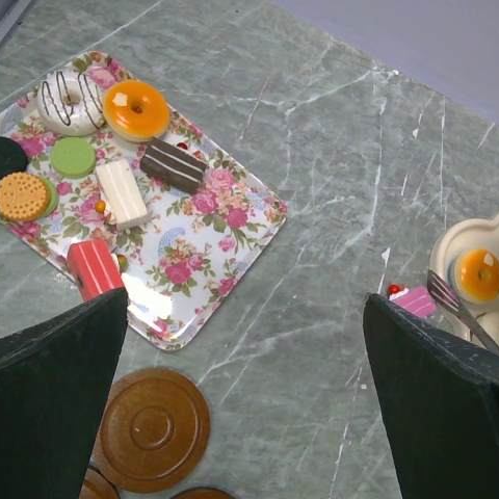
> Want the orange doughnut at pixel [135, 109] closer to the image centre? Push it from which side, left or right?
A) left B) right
A)
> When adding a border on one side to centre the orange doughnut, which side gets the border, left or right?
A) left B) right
A)
